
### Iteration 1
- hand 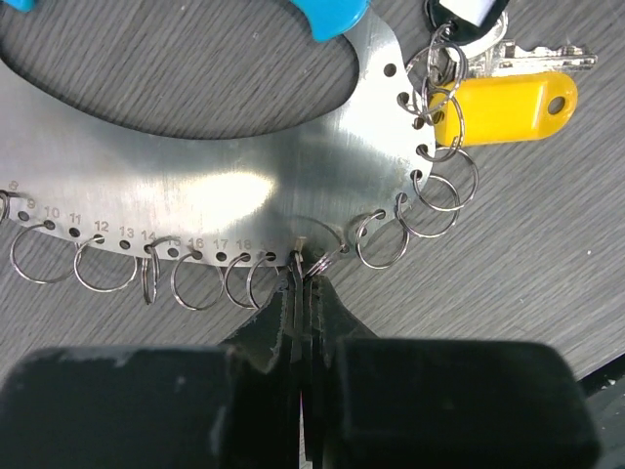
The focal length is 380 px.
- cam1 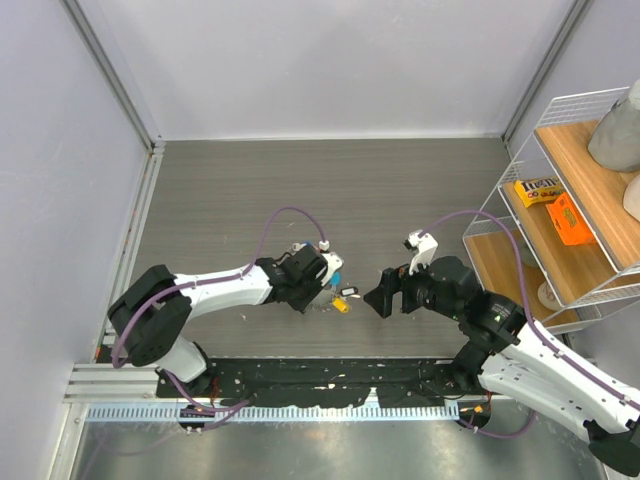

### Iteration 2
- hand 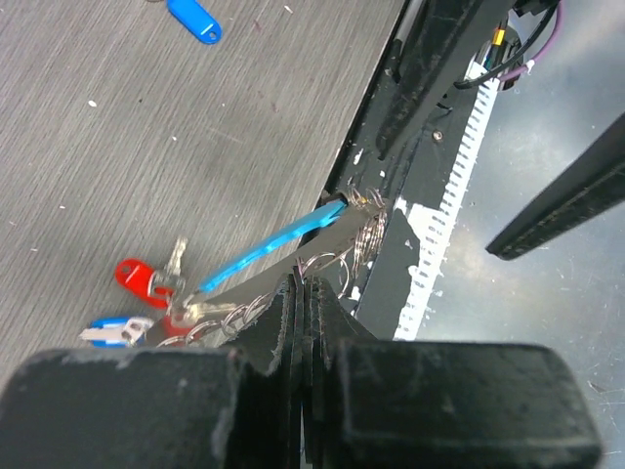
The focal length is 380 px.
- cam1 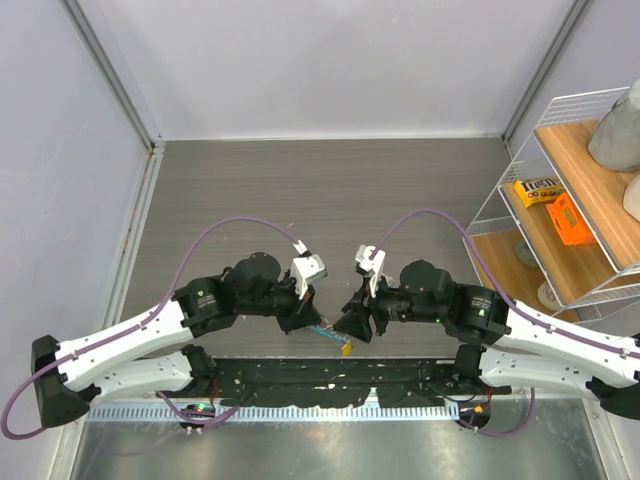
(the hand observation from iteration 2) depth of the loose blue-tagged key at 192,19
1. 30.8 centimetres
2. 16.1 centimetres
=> 1
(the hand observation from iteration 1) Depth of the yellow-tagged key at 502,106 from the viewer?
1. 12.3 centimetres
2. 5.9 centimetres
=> 1
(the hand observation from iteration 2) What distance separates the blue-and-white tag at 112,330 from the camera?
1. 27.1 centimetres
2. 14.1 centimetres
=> 1
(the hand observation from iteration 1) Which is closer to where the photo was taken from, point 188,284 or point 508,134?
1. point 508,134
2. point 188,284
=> 1
